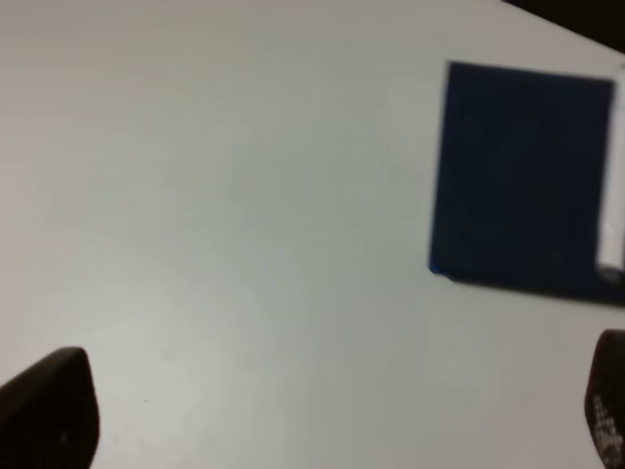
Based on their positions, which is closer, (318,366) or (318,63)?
(318,366)

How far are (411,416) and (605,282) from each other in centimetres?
14.5

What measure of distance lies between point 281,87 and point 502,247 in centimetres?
19.8

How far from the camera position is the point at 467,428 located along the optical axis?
0.34 meters

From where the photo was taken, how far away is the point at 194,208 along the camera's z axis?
0.41 m

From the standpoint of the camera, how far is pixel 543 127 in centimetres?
41.0

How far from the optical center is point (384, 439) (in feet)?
1.14

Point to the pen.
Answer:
(612, 235)

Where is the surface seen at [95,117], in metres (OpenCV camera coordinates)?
(-0.167, -0.090, 0.447)

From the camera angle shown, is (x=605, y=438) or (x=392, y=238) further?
(x=392, y=238)

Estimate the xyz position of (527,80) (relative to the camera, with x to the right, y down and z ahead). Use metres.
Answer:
(0.149, -0.112, 0.425)

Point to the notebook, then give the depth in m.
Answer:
(522,176), 0.398 m

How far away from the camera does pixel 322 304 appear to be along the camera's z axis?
380 millimetres

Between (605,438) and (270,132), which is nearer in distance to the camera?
(605,438)

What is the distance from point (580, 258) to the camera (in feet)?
1.23

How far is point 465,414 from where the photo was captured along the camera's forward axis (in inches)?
13.68

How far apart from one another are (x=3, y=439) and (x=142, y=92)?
407mm

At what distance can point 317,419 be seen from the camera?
1.159ft

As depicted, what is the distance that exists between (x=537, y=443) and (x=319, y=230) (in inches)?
11.39
